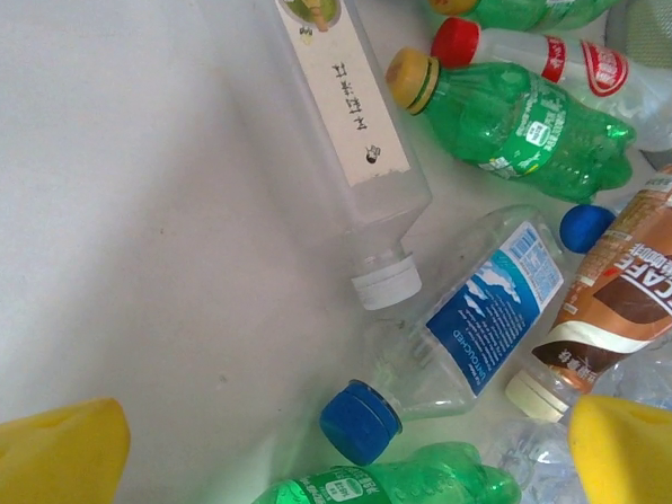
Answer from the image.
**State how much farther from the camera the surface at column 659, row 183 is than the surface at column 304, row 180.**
56 millimetres.

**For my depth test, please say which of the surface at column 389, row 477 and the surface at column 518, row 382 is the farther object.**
The surface at column 518, row 382.

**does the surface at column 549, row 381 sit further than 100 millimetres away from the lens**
Yes.

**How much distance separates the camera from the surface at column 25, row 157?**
179 millimetres.

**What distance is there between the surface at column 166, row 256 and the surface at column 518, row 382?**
211 millimetres.

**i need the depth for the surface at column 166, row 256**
197 millimetres.

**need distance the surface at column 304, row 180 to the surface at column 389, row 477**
130 millimetres.

